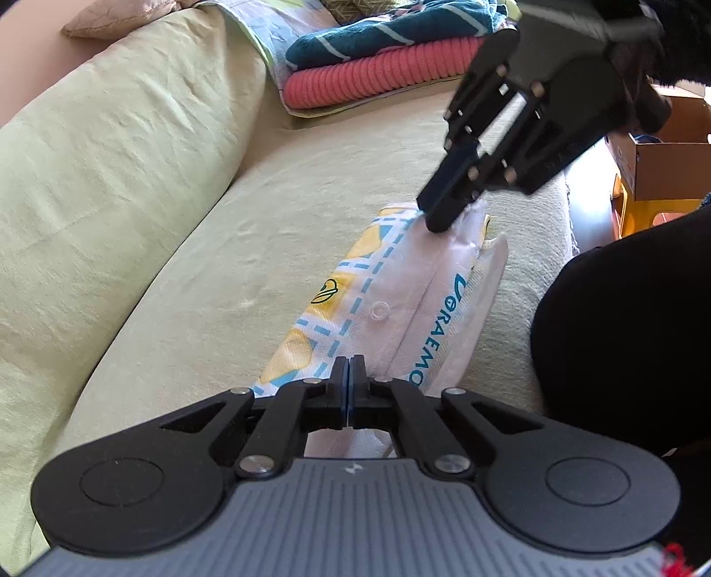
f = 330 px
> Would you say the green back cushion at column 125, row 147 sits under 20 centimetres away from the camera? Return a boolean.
False
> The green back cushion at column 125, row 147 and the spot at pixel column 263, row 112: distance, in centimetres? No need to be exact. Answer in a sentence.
From the green back cushion at column 125, row 147 to the spot at pixel column 263, row 112 it is 34 centimetres.
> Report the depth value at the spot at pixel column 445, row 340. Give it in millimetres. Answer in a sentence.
Seen from the camera, the spot at pixel column 445, row 340 lies at a depth of 166 millimetres.
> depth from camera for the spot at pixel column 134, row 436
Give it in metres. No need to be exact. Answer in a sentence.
The distance from the camera to the spot at pixel column 134, row 436 is 0.06 metres.
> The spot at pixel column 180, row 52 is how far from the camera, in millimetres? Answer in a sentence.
Looking through the camera, the spot at pixel column 180, row 52 is about 448 millimetres away.
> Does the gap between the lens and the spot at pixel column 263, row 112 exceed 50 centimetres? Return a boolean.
True
